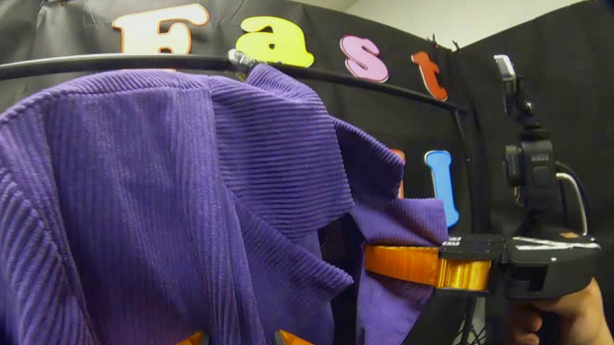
I'm trying to tell which is farther from the camera, the surface at (x=260, y=17) or the surface at (x=193, y=216).

The surface at (x=260, y=17)

I want to know how far the surface at (x=309, y=61) is from the camera.

0.808 m

Checking: how far is the surface at (x=185, y=169) from the surface at (x=309, y=61)?

0.793 m

